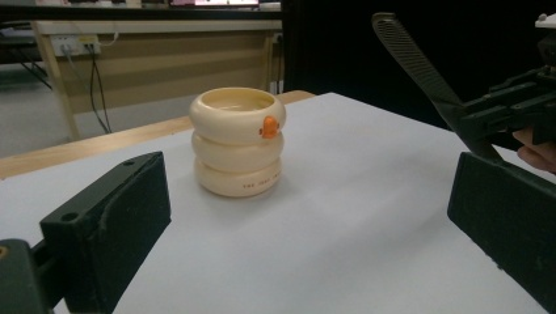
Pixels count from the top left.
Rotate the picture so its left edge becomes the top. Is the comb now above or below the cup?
below
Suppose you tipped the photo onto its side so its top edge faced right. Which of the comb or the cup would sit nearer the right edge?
the comb
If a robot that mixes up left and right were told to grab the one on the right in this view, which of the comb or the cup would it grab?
the cup
